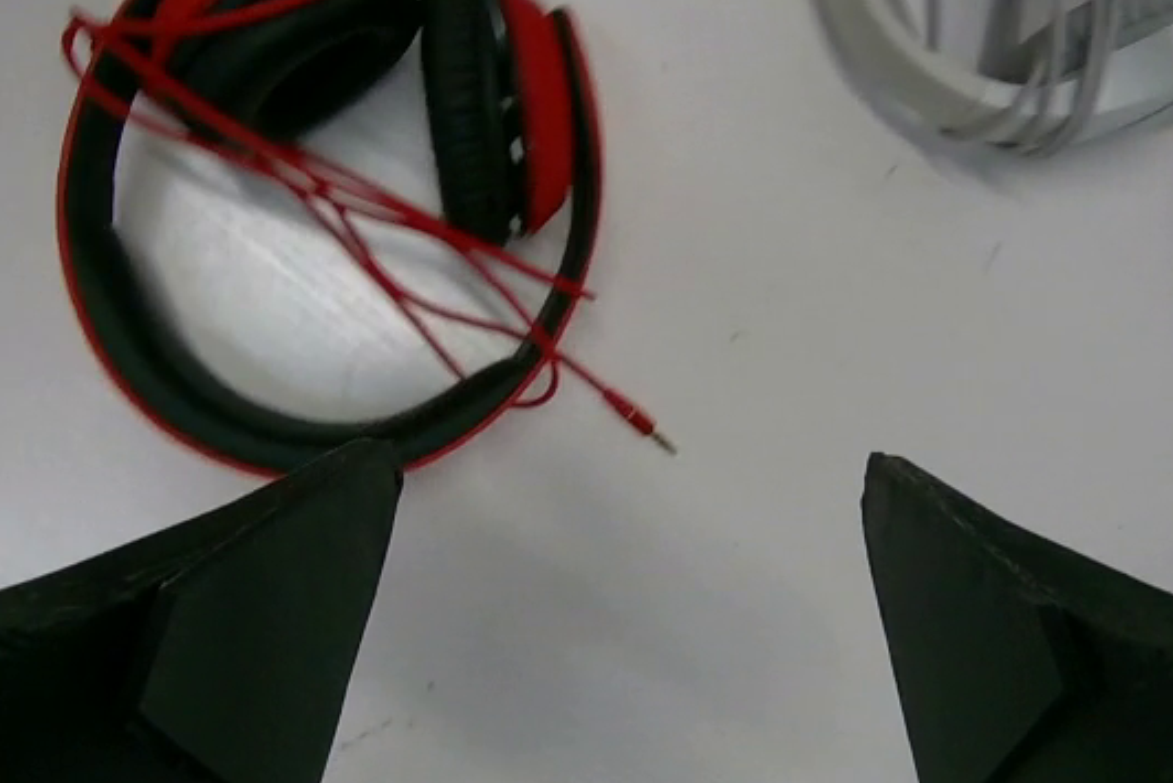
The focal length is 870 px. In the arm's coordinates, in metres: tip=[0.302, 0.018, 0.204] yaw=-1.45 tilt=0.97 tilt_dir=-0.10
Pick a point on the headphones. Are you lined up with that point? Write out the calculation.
Headphones: pixel (278, 9)
Spot straight below the gripper: (491, 437)
Gap right in the image ≈ -0.071 m
Gap up in the image ≈ 0.121 m
Image right, in the arm's axes = (cos(yaw), sin(yaw)) = (cos(-1.45), sin(-1.45)) = (0.121, -0.993)
Image up, in the arm's axes = (-sin(yaw), cos(yaw)) = (0.993, 0.121)
Move = gap right * image right + gap up * image up = -0.071 * (0.121, -0.993) + 0.121 * (0.993, 0.121) = (0.112, 0.085) m
Goal = tip + move = (0.302, 0.018) + (0.112, 0.085) = (0.414, 0.103) m
Length of the move = sqrt(0.112^2 + 0.085^2) = 0.141 m
Lined up (within 0.02 m)? 0.141 >= 0.02, so no
